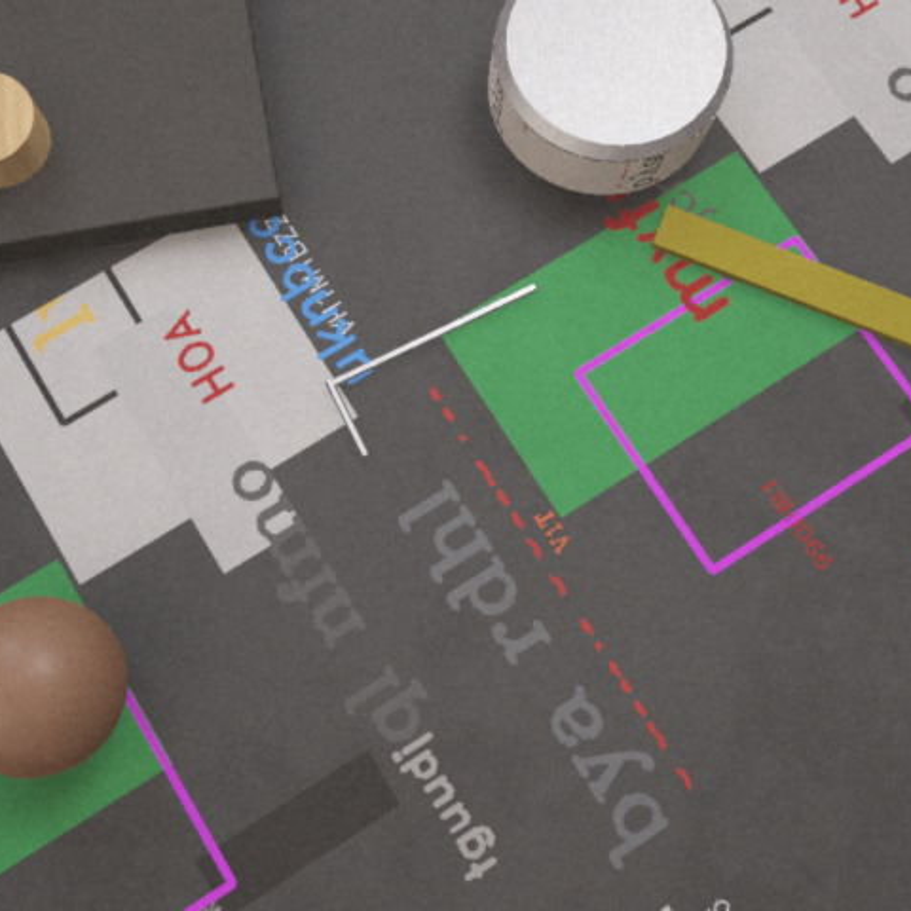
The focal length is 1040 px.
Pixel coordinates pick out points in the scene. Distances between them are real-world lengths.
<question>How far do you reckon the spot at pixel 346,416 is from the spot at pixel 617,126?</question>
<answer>0.138 m</answer>
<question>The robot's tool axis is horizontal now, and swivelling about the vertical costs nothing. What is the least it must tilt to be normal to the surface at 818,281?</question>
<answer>90°</answer>
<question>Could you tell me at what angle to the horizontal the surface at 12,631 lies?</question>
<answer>37°</answer>
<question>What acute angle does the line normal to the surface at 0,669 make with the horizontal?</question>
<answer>80°</answer>
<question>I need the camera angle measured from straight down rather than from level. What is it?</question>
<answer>12°</answer>
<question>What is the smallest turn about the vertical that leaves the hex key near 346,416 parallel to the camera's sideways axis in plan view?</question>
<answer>27°</answer>
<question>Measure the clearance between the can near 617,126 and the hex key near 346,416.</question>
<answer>0.038 m</answer>
